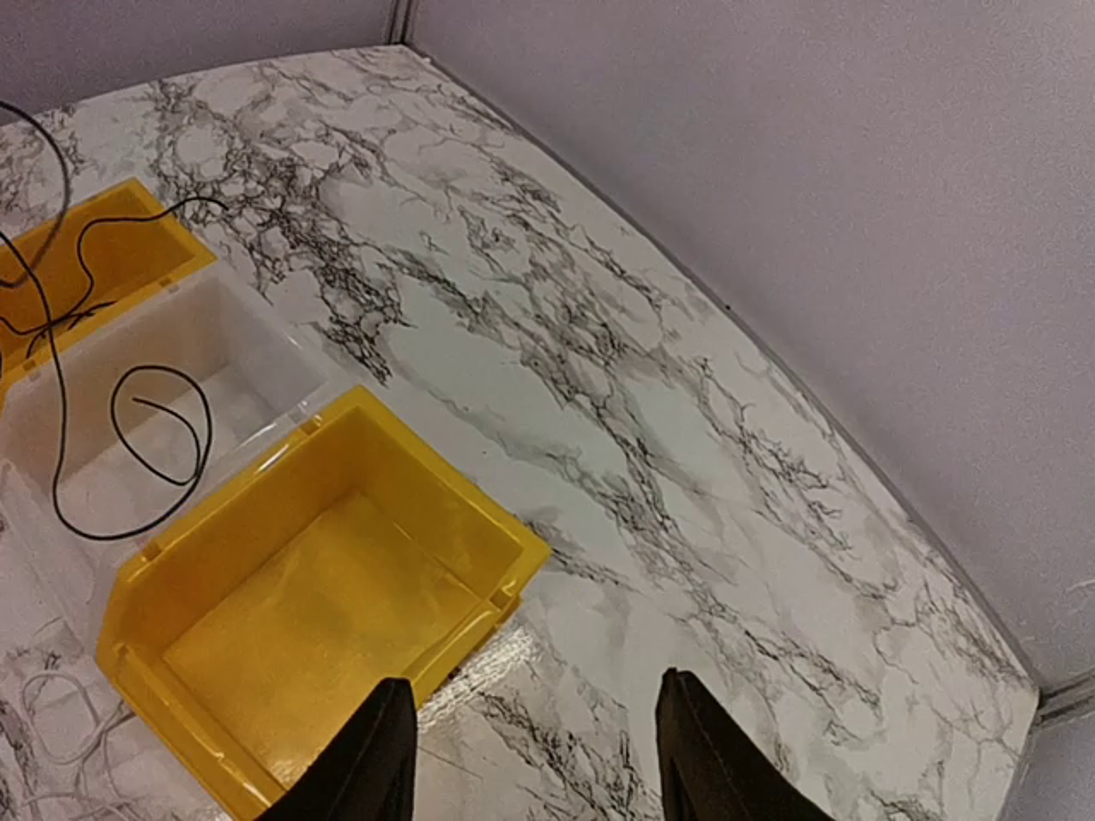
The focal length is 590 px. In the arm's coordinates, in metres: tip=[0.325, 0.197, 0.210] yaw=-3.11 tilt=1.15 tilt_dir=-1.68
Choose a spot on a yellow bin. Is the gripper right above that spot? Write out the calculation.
Yellow bin: at (348, 565)
Where the gripper would land: (413, 765)
Offset right in the image ~ -0.042 m
Offset up in the image ~ 0.100 m
Image right, in the arm's axes = (cos(yaw), sin(yaw)) = (cos(-3.11), sin(-3.11)) = (-1.000, -0.032)
Image up, in the arm's axes = (-sin(yaw), cos(yaw)) = (0.032, -1.000)
Move = offset right * image right + offset up * image up = -0.042 * (-1.000, -0.032) + 0.100 * (0.032, -1.000) = (0.045, -0.099) m
New position = tip + move = (0.325, 0.197) + (0.045, -0.099) = (0.370, 0.098) m
Length of the move = sqrt(0.045**2 + (-0.099)**2) = 0.109 m
Lined up (within 0.02 m)? 0.109 >= 0.02, so no
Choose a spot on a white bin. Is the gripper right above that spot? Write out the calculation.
White bin: at (211, 329)
Where the gripper would land: (413, 765)
Offset right in the image ~ -0.149 m
Offset up in the image ~ 0.213 m
Image right, in the arm's axes = (cos(yaw), sin(yaw)) = (cos(-3.11), sin(-3.11)) = (-1.000, -0.032)
Image up, in the arm's axes = (-sin(yaw), cos(yaw)) = (0.032, -1.000)
Move = offset right * image right + offset up * image up = -0.149 * (-1.000, -0.032) + 0.213 * (0.032, -1.000) = (0.156, -0.208) m
New position = tip + move = (0.325, 0.197) + (0.156, -0.208) = (0.481, -0.011) m
Length of the move = sqrt(0.156**2 + (-0.208)**2) = 0.260 m
Lined up (within 0.02 m)? 0.260 >= 0.02, so no
